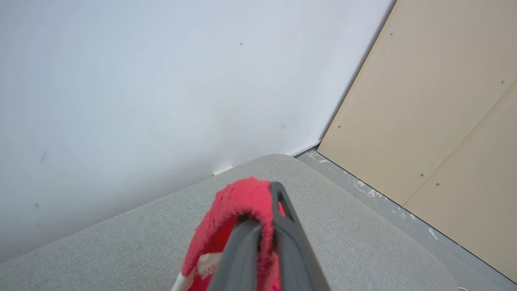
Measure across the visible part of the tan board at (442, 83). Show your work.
Real size: about 56.0 cm
Edge pixels: (381, 32), (482, 117)
Size in pixels = sqrt((482 - 381)^2 + (117 - 32)^2) = 132 px
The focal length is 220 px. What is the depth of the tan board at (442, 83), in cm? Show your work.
Distance from the camera = focal length * real size / size in pixels = 220 * 56.0 / 132 = 93.3 cm
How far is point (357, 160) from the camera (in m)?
1.247
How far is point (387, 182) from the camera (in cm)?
117.2
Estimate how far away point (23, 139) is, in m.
0.282
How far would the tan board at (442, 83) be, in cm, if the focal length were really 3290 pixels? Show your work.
Distance from the camera = focal length * real size / size in pixels = 3290 * 56.0 / 132 = 1395.8 cm
